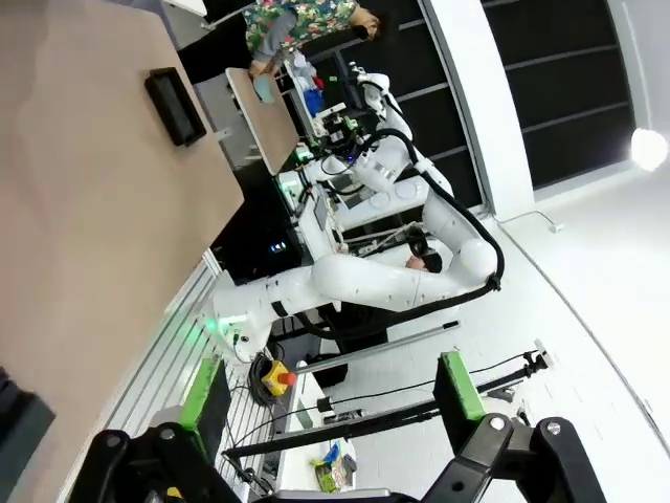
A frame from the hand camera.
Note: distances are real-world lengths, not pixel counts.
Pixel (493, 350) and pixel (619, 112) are 424 cm apart.
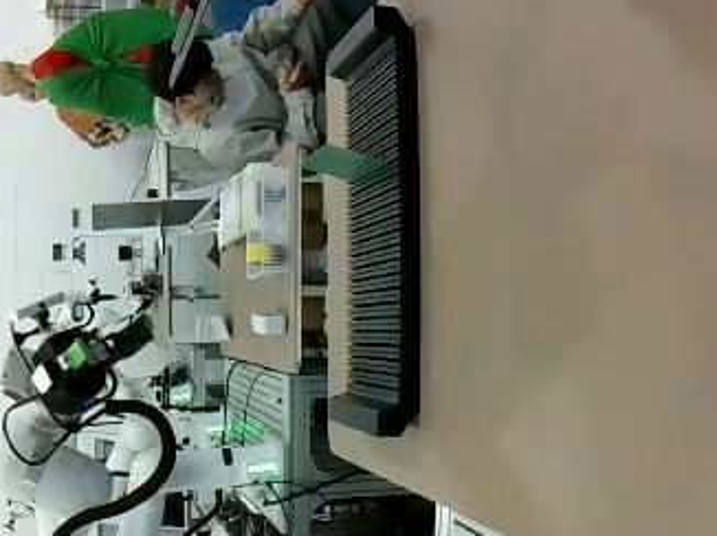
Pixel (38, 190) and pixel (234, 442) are 316 cm apart.
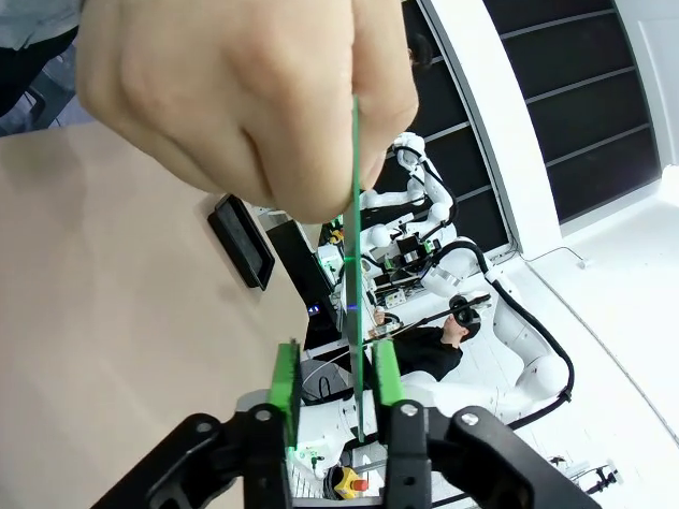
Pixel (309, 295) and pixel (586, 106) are 456 cm apart.
